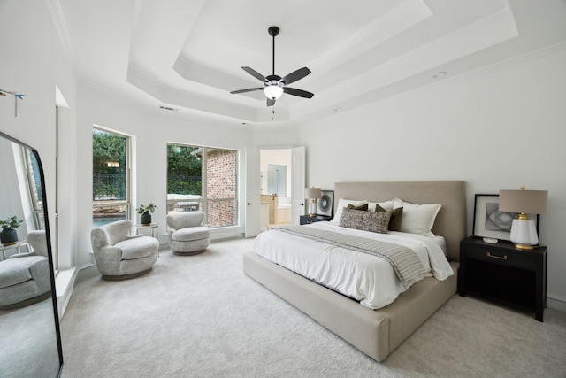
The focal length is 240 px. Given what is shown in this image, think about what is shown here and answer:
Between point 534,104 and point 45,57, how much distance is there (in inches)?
194

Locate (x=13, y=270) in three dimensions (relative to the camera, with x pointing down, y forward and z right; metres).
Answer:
(0.43, 1.27, -1.41)

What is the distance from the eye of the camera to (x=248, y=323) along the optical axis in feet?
7.72

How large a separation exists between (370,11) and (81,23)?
2.93 m

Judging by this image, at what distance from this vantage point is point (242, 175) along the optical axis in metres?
6.05

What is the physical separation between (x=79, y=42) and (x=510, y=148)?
509 cm

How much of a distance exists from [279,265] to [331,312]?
0.97 meters

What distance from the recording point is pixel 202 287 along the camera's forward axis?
10.3ft

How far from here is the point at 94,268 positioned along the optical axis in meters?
3.67

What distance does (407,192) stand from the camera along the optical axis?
3764 millimetres

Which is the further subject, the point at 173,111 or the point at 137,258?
the point at 173,111

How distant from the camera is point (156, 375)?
67.4 inches

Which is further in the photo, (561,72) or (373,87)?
(373,87)

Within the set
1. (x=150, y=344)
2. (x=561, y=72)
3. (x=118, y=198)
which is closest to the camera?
(x=150, y=344)

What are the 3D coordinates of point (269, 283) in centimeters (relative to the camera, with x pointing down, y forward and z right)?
(117, 299, -17)

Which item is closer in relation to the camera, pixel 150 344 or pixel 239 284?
pixel 150 344

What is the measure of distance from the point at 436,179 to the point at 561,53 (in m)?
1.79

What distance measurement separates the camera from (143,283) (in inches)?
128

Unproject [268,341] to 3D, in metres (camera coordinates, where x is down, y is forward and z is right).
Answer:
(1.31, 2.10, -0.13)

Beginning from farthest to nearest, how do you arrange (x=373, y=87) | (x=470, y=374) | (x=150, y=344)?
(x=373, y=87)
(x=150, y=344)
(x=470, y=374)

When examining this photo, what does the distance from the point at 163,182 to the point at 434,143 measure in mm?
4927

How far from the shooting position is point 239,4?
2.56 meters

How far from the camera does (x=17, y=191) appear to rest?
4.54 feet
